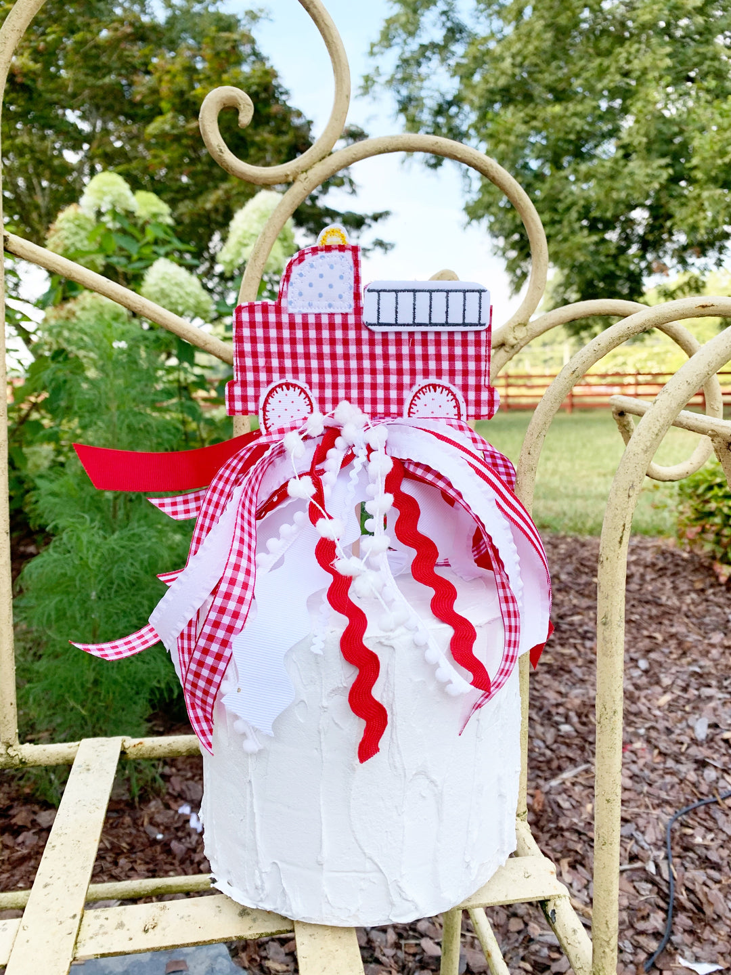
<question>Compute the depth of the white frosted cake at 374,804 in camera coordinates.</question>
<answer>~53.4 centimetres</answer>
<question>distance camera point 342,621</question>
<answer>~52.3 centimetres</answer>
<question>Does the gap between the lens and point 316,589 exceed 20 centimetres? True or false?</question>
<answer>true</answer>
